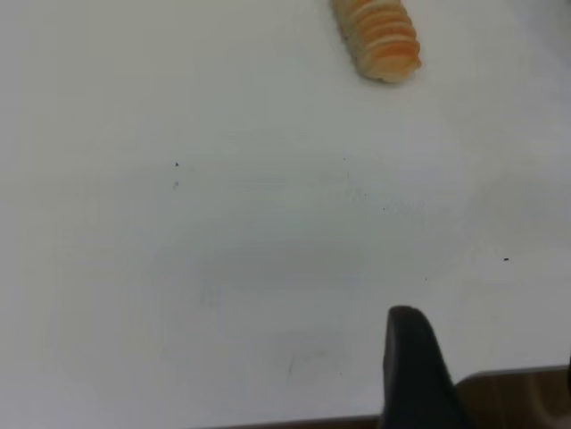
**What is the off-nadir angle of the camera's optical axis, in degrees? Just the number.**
27

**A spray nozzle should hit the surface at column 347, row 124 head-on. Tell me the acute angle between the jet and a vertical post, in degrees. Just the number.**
0

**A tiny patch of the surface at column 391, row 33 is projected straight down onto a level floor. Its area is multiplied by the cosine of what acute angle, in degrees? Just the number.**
5

